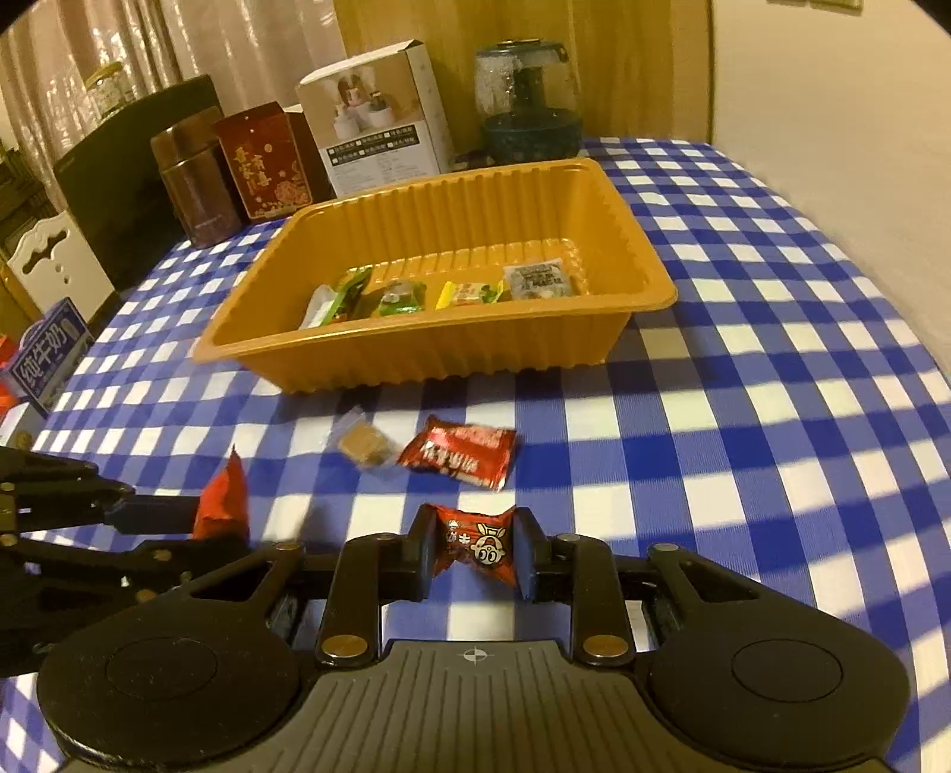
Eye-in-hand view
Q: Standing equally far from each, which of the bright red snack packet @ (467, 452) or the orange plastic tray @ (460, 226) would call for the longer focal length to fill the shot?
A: the bright red snack packet
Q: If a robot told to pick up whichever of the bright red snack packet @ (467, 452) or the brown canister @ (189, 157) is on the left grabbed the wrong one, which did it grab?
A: the bright red snack packet
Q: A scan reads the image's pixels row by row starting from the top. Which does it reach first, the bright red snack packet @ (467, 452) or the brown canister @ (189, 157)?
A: the brown canister
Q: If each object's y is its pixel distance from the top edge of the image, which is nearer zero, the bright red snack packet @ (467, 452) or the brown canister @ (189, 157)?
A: the brown canister
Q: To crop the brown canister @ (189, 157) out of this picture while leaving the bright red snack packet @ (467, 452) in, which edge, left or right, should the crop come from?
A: left
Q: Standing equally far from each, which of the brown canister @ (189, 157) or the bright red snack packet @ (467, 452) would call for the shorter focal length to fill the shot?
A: the brown canister
